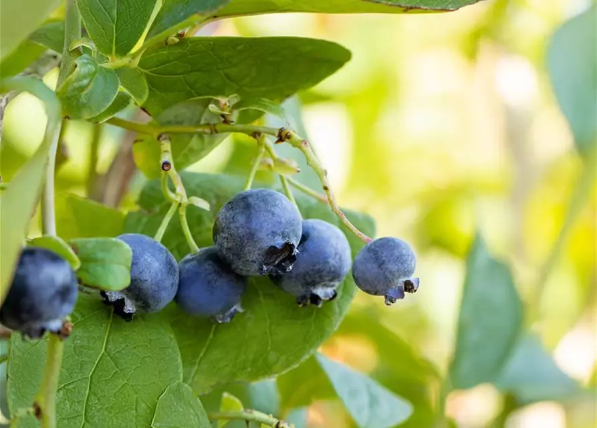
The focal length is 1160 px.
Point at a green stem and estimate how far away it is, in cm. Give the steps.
Position in the image: (253, 132)
Opposite edges: (112, 118), (371, 240)
Size in pixels = sqrt((371 - 112)^2 + (240 - 118)^2) = 286 px
True size ≈ 4.8 cm
Distance from the camera = focal length * true size / size in pixels = 1160 * 4.8 / 286 = 19.5 cm
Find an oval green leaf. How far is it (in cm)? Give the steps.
Position in the image: (261, 297)
Opposite edges: (157, 181), (289, 368)
Size in pixels = sqrt((289 - 157)^2 + (368 - 181)^2) = 229 px
True size ≈ 4.1 cm
Distance from the camera = focal length * true size / size in pixels = 1160 * 4.1 / 229 = 20.8 cm
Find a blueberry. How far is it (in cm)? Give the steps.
Position in the image: (258, 232)
Opposite edges: (230, 267), (286, 197)
Size in pixels = sqrt((286 - 230)^2 + (267 - 197)^2) = 90 px
True size ≈ 1.4 cm
Distance from the camera = focal length * true size / size in pixels = 1160 * 1.4 / 90 = 18.0 cm
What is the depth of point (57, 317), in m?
0.152
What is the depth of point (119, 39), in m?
0.178
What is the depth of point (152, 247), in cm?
18.4
